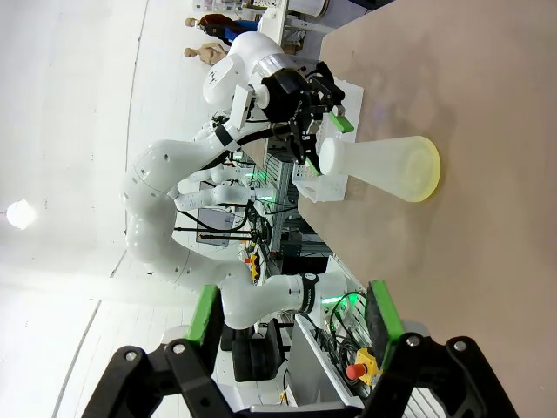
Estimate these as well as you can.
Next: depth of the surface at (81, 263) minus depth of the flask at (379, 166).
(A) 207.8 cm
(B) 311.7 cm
(B)
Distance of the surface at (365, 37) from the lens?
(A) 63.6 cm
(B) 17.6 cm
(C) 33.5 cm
(A)
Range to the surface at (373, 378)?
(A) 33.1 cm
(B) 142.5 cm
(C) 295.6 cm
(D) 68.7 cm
(D)
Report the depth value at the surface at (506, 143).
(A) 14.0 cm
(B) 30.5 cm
(B)
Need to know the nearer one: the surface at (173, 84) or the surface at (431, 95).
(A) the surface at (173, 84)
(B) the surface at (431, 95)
(B)
